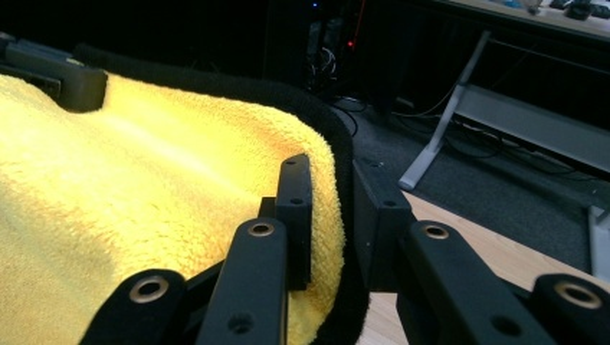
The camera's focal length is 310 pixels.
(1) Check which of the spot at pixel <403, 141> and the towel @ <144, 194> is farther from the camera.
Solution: the spot at pixel <403, 141>
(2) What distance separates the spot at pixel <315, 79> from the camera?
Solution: 170 cm
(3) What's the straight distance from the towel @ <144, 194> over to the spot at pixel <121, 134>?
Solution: 5 cm
